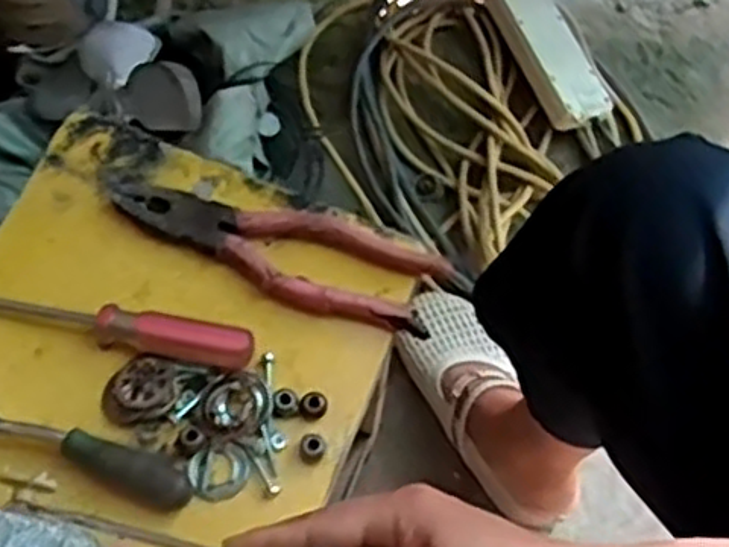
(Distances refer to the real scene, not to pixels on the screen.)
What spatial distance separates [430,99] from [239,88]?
231mm

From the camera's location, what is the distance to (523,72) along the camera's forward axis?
108.7 cm

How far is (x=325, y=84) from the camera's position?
1.125m

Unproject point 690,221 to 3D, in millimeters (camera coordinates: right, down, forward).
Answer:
(164, -26, 470)

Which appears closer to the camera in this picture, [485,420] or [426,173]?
[485,420]

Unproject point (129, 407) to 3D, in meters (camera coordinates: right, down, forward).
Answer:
(-0.124, 0.071, 0.493)

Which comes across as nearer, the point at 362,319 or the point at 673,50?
the point at 362,319

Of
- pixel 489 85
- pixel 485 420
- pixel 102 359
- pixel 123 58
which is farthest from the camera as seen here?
pixel 489 85

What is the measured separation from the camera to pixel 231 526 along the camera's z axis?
18.90 inches

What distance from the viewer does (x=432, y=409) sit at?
942mm

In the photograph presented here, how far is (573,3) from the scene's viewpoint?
116.9 cm

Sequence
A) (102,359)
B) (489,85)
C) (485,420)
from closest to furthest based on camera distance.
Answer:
1. (102,359)
2. (485,420)
3. (489,85)

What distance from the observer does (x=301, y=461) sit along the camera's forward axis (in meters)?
0.491

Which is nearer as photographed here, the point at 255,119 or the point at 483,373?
the point at 483,373

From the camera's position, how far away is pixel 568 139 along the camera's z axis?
1.074 meters

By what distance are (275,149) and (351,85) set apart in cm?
12.8

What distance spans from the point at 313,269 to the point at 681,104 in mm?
725

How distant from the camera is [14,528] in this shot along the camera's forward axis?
1.306 feet

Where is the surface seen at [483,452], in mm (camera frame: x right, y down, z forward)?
(113, 169, 882)

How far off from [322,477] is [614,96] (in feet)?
2.466

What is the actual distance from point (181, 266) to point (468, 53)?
26.55 inches

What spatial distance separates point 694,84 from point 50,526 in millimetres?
951

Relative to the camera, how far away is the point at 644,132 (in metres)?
1.092
